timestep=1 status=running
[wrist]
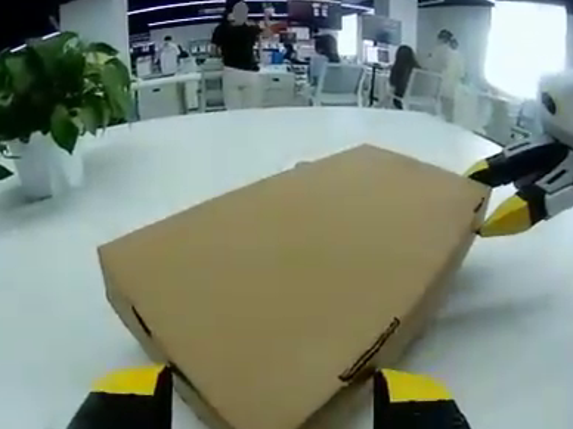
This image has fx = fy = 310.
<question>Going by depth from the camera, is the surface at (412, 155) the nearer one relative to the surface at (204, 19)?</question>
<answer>Yes</answer>
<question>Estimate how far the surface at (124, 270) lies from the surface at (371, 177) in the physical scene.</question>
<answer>189 mm</answer>
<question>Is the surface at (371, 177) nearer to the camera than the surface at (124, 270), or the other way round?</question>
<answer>The surface at (124, 270)</answer>
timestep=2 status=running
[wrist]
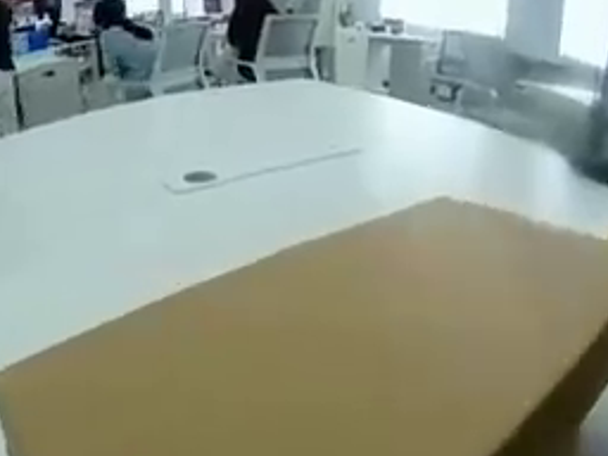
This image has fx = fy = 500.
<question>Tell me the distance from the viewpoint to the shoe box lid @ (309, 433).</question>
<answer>127 mm</answer>
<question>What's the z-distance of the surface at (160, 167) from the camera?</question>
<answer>668 mm</answer>
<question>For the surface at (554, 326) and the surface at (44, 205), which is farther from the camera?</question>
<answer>The surface at (44, 205)</answer>
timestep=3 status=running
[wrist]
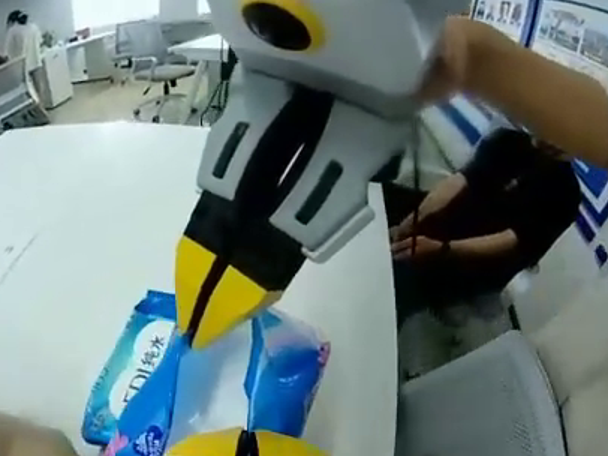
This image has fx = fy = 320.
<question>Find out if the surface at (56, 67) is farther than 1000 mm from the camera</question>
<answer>Yes</answer>
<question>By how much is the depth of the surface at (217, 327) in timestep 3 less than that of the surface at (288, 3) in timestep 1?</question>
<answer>2472 mm</answer>
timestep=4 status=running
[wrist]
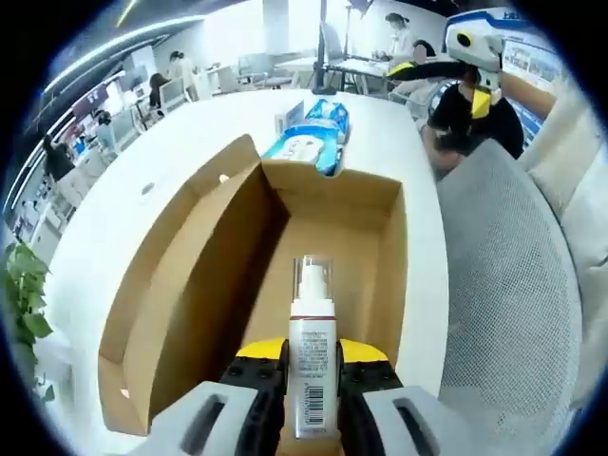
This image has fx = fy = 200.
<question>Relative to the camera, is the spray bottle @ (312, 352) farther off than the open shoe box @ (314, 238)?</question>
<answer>No</answer>
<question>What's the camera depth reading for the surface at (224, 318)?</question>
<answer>179 mm</answer>
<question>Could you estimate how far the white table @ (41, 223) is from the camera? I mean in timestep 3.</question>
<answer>400 mm</answer>
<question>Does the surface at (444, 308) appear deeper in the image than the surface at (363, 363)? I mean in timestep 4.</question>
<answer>Yes</answer>
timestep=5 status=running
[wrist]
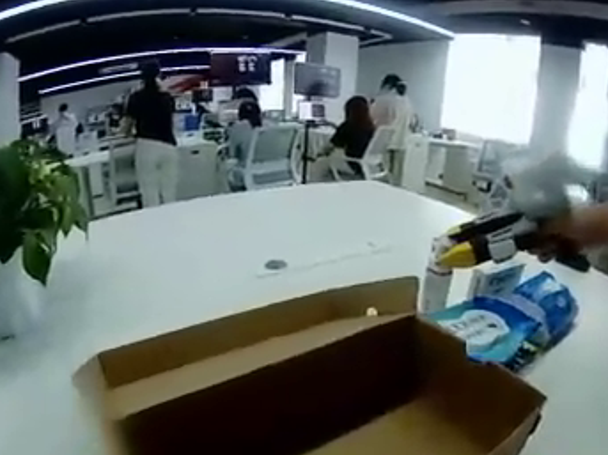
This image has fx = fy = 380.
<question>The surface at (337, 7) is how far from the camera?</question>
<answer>4758 mm</answer>
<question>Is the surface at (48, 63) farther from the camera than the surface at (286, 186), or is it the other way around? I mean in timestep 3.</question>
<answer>The surface at (48, 63)</answer>
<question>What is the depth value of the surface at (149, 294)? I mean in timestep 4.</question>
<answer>188 mm</answer>
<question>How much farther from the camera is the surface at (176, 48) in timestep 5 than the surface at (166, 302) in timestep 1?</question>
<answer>5654 mm</answer>
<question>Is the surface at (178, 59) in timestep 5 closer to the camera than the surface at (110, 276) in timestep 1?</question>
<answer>No</answer>
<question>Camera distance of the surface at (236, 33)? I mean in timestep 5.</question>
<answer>5929 mm</answer>
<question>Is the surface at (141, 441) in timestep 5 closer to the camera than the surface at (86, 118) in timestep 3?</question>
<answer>Yes</answer>
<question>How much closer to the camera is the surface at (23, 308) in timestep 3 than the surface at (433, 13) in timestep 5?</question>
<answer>4201 mm</answer>
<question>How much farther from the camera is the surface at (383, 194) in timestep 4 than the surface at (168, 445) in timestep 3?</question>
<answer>96 mm</answer>
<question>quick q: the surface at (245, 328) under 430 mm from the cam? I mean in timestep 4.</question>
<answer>Yes</answer>
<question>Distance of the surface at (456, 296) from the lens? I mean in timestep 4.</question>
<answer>238 mm</answer>
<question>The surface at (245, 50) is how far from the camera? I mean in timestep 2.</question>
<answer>3074 mm</answer>
